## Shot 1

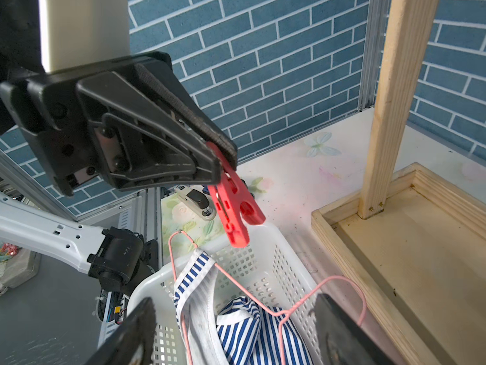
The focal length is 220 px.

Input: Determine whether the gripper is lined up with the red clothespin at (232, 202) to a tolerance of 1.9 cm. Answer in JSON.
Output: {"value": false}
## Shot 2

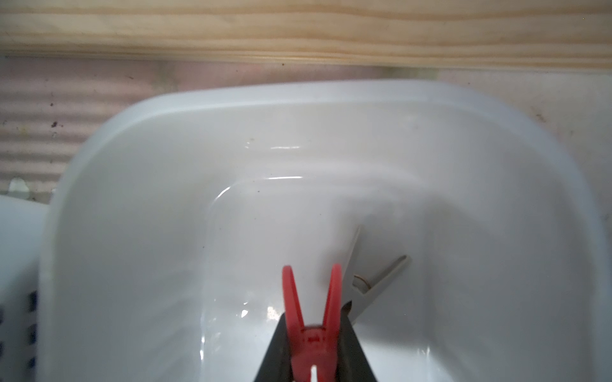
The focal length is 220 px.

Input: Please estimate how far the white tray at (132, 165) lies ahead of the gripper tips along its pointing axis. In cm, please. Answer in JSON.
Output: {"value_cm": 1.0}
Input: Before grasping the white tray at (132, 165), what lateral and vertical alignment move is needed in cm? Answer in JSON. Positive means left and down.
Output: {"left_cm": 6.3, "down_cm": -6.4}
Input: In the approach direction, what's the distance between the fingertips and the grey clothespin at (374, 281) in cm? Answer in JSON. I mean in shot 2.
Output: {"value_cm": 2.2}
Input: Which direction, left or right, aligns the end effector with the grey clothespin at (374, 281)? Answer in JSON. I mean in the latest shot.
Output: {"value": "right"}
